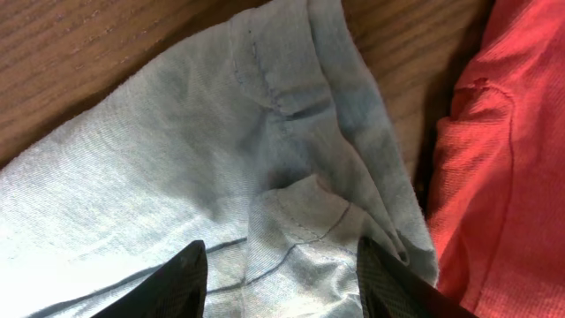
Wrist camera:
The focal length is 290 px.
Question: For alignment with the shirt located at 177,159, is a rightward move of the end effector required? True or false?
Answer: False.

Question: up/down in my cam frame to face the shirt located at 177,159
Answer: Move the hand up.

Question: What's the depth to the shirt located at 177,159?
Answer: Close to 0.100 m.

